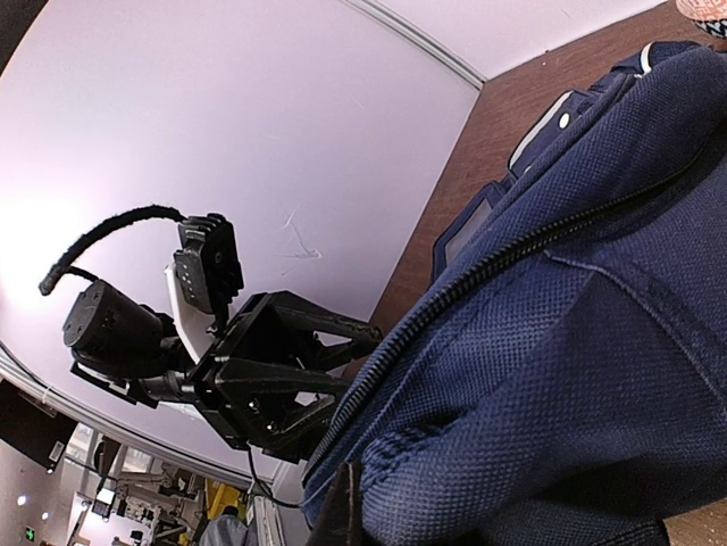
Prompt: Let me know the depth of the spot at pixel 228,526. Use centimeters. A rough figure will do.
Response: 60 centimeters.

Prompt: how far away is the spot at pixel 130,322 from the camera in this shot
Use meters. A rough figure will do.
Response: 0.23 meters.

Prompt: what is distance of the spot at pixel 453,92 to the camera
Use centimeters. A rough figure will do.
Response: 78 centimeters.

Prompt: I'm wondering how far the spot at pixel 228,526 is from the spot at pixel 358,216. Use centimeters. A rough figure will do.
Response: 67 centimeters.

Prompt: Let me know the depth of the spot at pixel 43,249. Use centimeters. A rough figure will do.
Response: 54 centimeters.

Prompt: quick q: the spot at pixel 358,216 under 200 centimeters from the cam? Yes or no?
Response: Yes.

